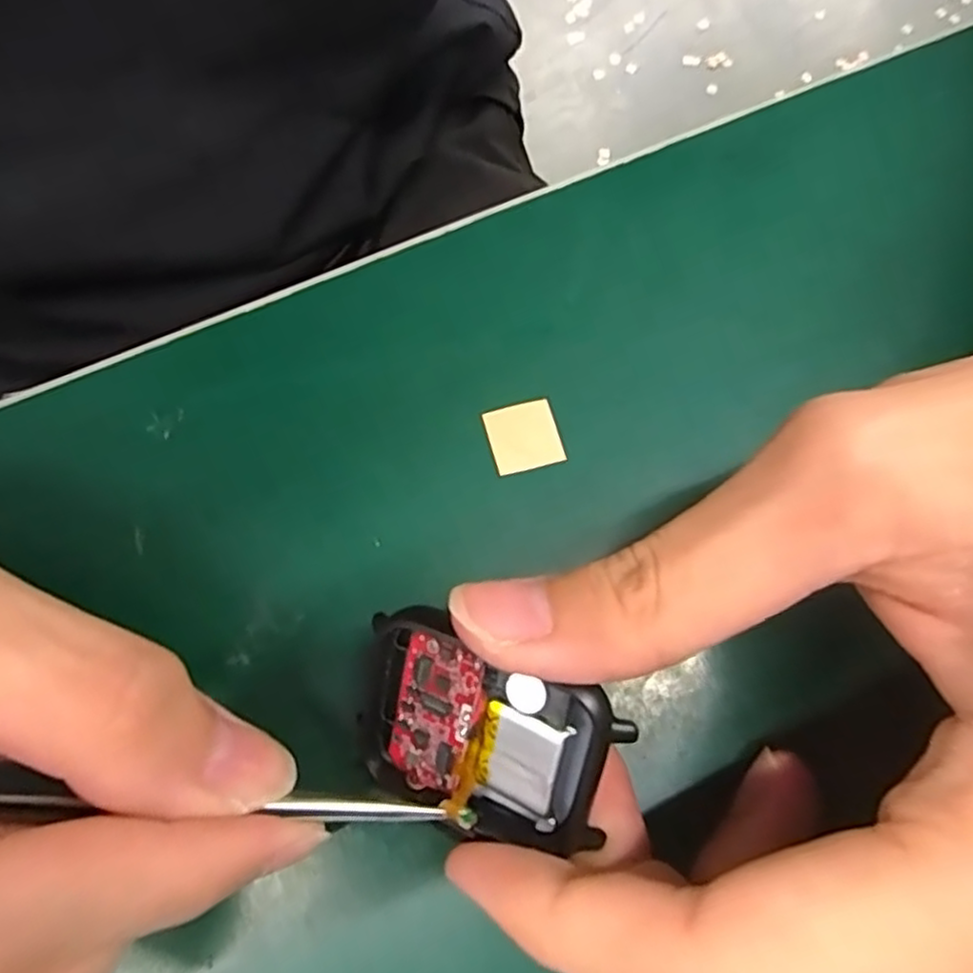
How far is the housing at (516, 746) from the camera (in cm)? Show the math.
Edges: (373, 616), (633, 743)
True span ≈ 5.2 cm
Span in pixels = √((633 - 373)² + (743 - 616)²) = 289 px
Focal length ≈ 700 px
Depth = focal length × true span / span in pixels = 700 × 5.2 / 289 = 12.6 cm
